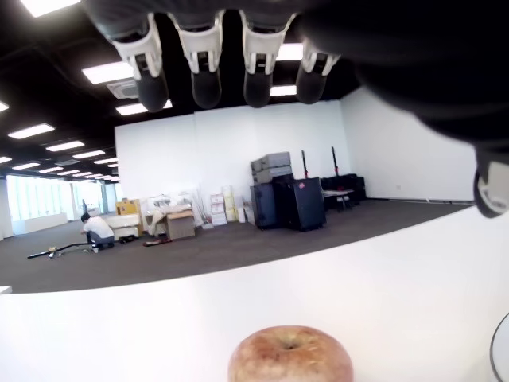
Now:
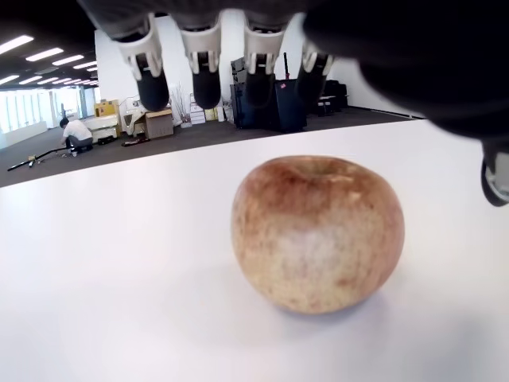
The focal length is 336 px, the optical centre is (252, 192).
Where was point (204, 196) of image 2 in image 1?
[218, 328]
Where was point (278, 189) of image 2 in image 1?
[254, 363]
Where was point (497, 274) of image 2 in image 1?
out of view
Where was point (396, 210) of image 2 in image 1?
[340, 369]
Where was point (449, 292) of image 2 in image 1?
out of view
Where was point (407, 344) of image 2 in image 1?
out of view
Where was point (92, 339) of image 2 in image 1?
out of view
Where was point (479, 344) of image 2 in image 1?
out of view
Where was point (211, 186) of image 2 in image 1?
[224, 318]
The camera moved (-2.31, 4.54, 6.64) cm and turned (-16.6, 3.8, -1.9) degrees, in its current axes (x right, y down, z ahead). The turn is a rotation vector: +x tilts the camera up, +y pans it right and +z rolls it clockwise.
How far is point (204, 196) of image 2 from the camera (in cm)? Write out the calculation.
Same point in image 1: (218, 328)
Lens distortion: too large to triangulate
Depth by eye ≈ 35.1 cm
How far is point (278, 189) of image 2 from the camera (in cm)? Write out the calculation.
Same point in image 1: (254, 363)
Lens distortion: too large to triangulate
Depth by eye ≈ 12.5 cm
